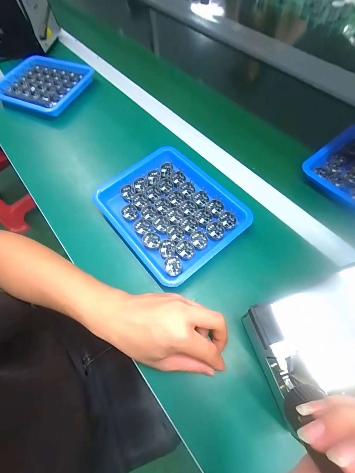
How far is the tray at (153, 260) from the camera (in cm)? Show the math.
Edges: (135, 163), (213, 257)
Actual size ≈ 19.8 cm
Apparent size = √((213 − 135)² + (257 − 163)²) = 122 px
Focal length ≈ 230 px
Distance = focal length × actual size ÷ apparent size = 230 × 19.8 ÷ 122 = 37.3 cm
